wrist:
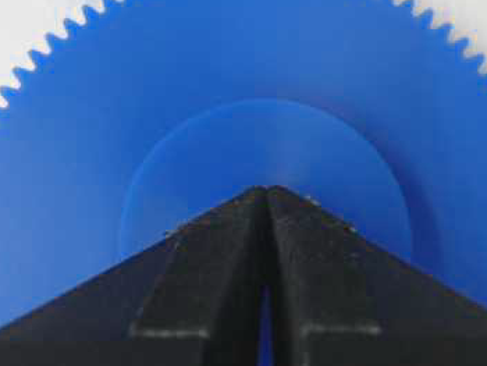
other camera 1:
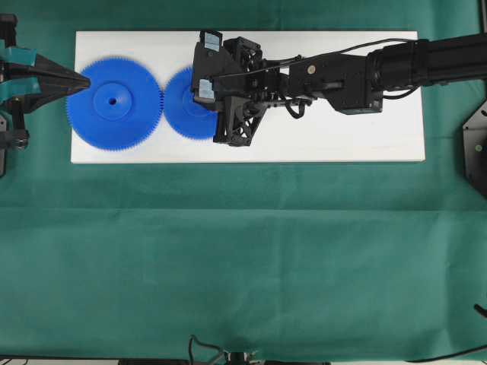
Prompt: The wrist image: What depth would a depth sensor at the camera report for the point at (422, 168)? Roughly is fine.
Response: About 18 cm.

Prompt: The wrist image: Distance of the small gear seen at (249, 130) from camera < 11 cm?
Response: No.

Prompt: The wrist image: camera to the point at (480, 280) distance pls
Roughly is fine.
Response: About 17 cm.

